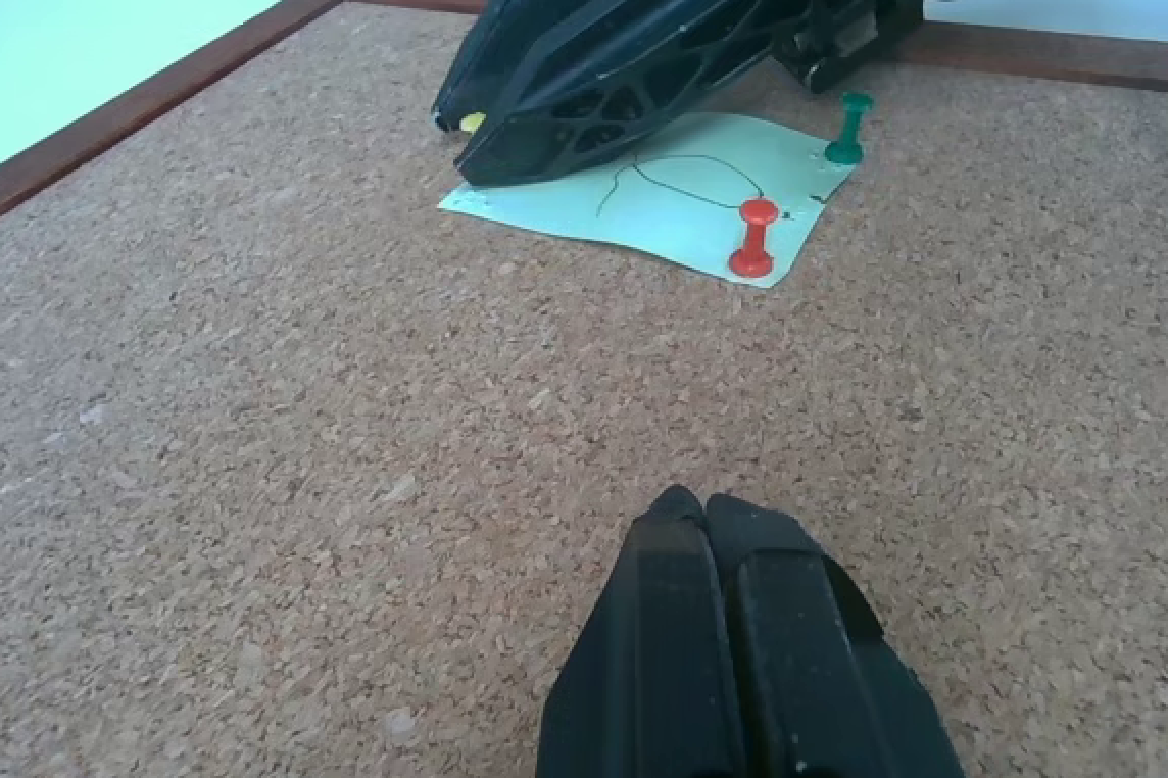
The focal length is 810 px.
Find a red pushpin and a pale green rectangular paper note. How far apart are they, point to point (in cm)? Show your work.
Red pushpin: pixel (750, 264), depth ≈ 14.3 cm
Pale green rectangular paper note: pixel (672, 209), depth ≈ 15.4 cm
Offset in the image plane ≈ 1.9 cm
Depth offset = 15.4 - 14.3 = 1.1 cm
Straight-line distance = √(offset in the image plane² + depth offset²) = √(1.9² + 1.1²) = 2.2 cm
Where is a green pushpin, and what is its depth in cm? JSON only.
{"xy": [846, 152], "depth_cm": 16.1}
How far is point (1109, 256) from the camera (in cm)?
13.7
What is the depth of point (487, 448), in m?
0.121
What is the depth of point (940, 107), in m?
0.174
